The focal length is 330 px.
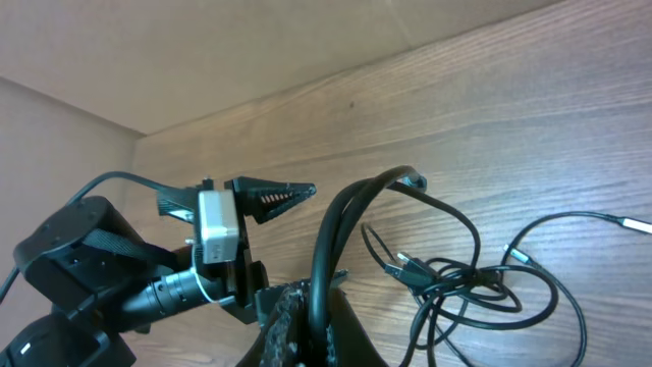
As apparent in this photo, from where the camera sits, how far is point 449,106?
0.494 metres

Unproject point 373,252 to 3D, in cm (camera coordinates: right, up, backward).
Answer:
(7.7, -10.7, -50.3)

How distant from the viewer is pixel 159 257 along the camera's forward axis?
0.278 meters

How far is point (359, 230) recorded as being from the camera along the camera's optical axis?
527 mm

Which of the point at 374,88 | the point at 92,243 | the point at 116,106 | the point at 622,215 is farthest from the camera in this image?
the point at 116,106

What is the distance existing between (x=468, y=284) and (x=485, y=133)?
207mm

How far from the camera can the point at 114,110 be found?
854mm

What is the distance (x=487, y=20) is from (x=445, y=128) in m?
0.170

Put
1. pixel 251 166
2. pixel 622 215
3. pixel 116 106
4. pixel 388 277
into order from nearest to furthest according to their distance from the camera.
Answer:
1. pixel 622 215
2. pixel 388 277
3. pixel 251 166
4. pixel 116 106

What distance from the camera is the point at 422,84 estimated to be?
527 mm

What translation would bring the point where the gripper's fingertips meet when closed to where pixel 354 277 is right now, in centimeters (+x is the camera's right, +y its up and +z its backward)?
(4.8, -11.4, -41.8)

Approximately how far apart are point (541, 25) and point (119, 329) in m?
0.607

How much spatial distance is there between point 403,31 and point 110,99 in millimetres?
700

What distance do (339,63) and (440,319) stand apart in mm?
452

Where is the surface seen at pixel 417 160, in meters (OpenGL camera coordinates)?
(0.143, 0.032, -0.503)

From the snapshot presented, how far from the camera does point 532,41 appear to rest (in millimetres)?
451

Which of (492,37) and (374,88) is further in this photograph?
(374,88)

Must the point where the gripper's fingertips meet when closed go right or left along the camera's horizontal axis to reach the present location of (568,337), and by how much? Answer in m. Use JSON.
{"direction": "right", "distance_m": 0.268}

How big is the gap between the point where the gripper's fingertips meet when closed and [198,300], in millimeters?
226

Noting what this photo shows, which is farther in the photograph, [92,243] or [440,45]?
[440,45]

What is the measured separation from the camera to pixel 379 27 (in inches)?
20.13

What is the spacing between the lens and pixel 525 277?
392 millimetres

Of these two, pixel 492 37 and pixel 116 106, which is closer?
pixel 492 37

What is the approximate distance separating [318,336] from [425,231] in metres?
0.427

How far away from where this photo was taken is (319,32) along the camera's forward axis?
532mm

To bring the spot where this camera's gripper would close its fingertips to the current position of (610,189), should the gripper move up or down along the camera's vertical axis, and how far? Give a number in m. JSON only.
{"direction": "up", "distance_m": 0.027}

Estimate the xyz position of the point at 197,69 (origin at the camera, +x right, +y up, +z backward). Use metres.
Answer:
(-0.250, 0.222, -0.655)
